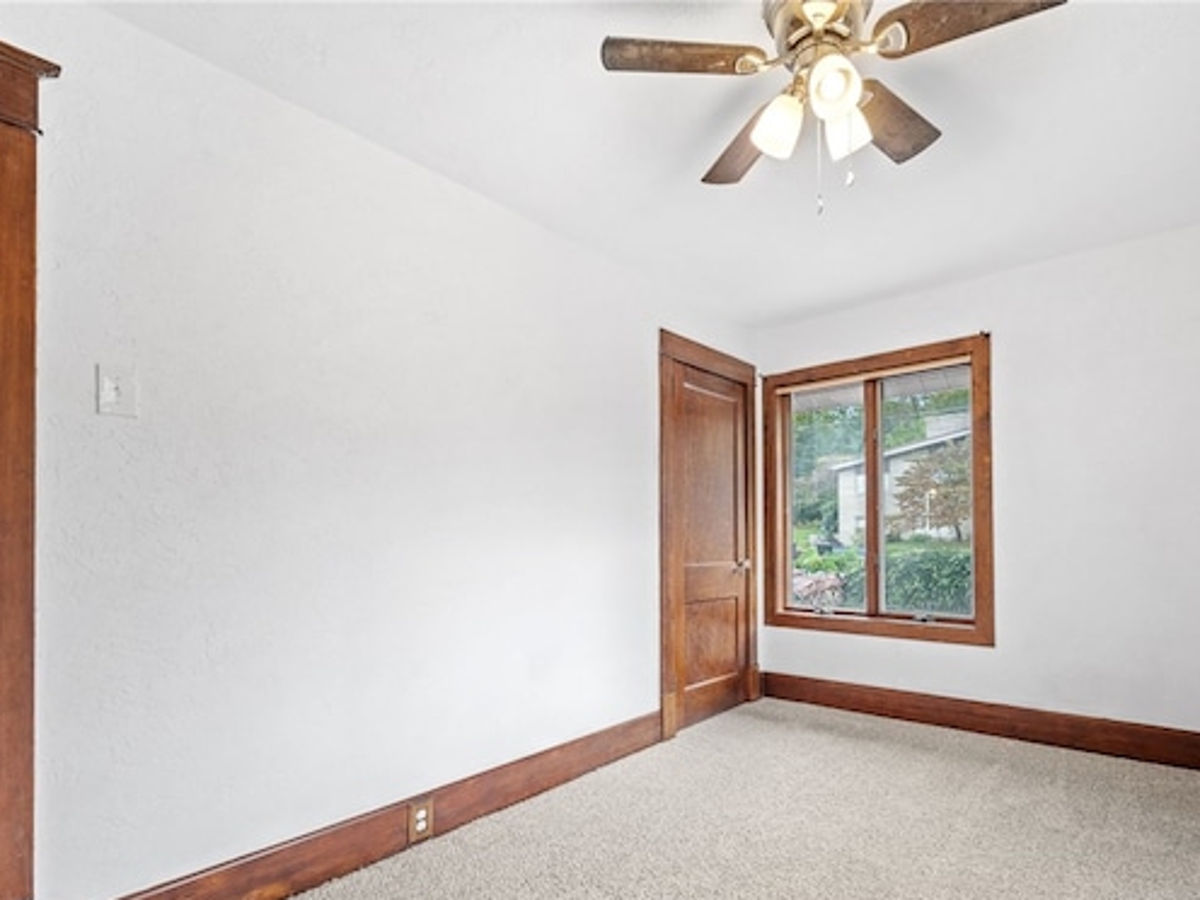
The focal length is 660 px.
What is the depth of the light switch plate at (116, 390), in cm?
175.6
